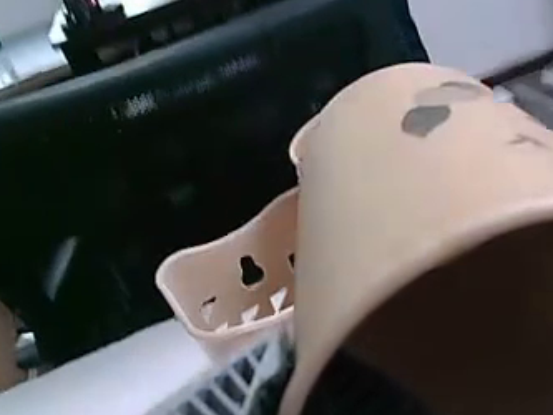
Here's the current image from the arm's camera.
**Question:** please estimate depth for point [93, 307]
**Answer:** ~79.0 cm

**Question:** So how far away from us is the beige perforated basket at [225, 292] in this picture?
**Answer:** ~33.6 cm

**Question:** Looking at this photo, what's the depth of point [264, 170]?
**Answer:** ~70.0 cm

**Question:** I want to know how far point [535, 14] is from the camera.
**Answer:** ~218.4 cm

